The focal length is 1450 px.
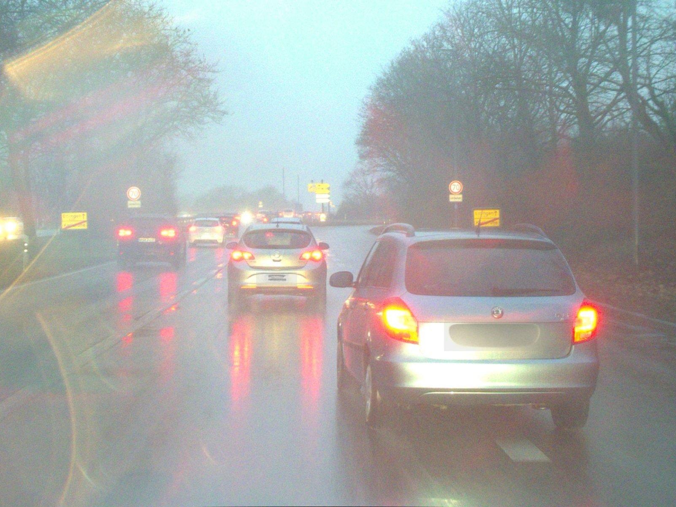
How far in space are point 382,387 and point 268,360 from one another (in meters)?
15.5

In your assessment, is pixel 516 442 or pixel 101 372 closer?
pixel 516 442

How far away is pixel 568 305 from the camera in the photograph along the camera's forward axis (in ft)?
30.9

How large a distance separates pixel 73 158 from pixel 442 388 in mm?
42370

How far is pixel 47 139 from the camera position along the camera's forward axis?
164 ft

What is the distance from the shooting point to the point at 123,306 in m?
50.6

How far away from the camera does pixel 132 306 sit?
5056 cm

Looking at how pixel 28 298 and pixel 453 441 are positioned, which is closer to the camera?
pixel 453 441

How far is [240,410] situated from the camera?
80.8ft

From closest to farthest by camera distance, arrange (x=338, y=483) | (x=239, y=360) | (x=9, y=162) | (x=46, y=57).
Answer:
(x=338, y=483) < (x=239, y=360) < (x=46, y=57) < (x=9, y=162)

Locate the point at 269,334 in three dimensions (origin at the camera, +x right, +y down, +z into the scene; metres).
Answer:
(-1.17, 1.38, 24.84)

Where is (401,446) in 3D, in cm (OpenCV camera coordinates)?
(41, 124, 936)

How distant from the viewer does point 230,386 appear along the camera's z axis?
24712 mm

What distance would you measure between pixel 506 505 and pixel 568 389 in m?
0.84

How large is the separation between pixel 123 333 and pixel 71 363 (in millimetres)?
2032

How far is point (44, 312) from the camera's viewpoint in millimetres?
50188

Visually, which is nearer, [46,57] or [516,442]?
[516,442]

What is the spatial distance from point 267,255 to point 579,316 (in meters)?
15.7

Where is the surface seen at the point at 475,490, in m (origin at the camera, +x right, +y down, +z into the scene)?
(0.88, 1.50, 9.25)

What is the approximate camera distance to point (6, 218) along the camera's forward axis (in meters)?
49.9

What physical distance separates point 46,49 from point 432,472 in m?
39.1

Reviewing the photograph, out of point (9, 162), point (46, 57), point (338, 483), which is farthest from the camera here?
point (9, 162)

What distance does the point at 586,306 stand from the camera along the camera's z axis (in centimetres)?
943
